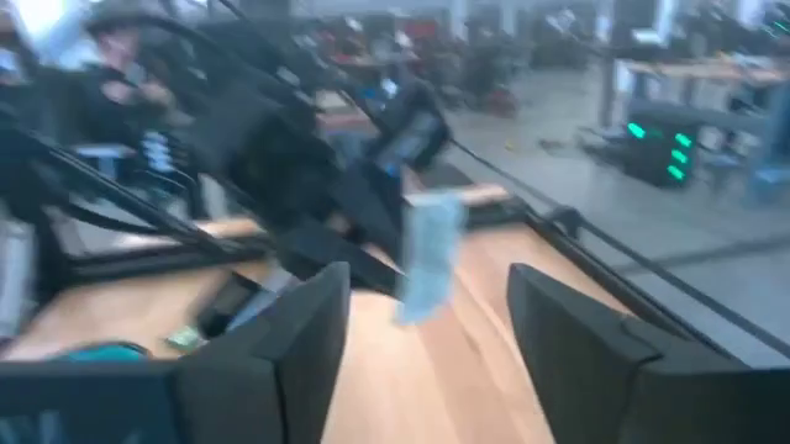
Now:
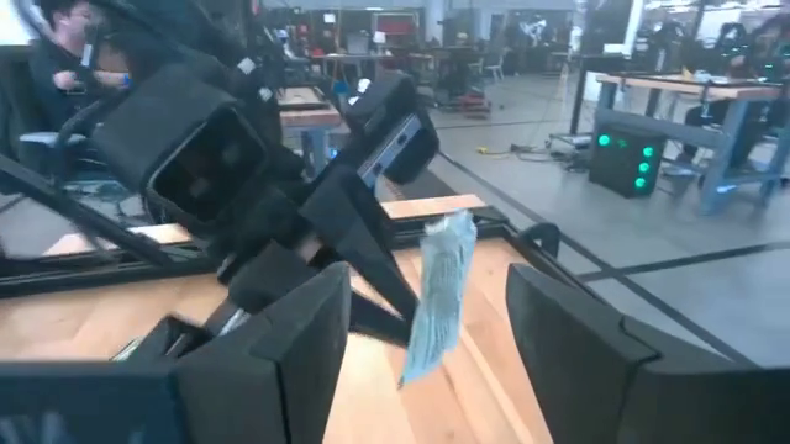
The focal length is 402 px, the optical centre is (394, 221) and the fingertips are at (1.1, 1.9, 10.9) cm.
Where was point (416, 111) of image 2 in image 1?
[432, 109]
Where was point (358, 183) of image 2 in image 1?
[377, 170]
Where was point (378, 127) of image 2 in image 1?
[400, 125]
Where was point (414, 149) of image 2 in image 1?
[428, 141]
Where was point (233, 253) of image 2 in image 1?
[281, 226]
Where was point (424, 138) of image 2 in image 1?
[437, 131]
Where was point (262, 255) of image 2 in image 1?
[301, 228]
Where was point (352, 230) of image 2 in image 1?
[371, 207]
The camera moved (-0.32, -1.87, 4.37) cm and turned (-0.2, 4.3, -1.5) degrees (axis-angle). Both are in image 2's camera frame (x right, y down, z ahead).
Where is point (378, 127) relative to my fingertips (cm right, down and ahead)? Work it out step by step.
Same point in image 1: (400, 125)
Lens distortion: small
With the camera's turn undone = (400, 125) rotated by (0.2, -4.3, 1.5) degrees = (372, 123)
Shift in x = 372 - 378 = -6 px, too small to triangulate
Depth by eye ~ 20.8 cm
Right of the camera = (x - centre x) * depth / focal length = (378 - 394) * 20.8 / 402 = -0.8 cm
Down from the camera = (y - centre y) * depth / focal length = (127 - 221) * 20.8 / 402 = -4.9 cm
From the fingertips = (right, down, depth) - fingertips = (-0.8, -4.9, 20.8) - (1.1, 1.9, 10.9) = (-1.9, -6.8, 9.9) cm
Between the fingers? no
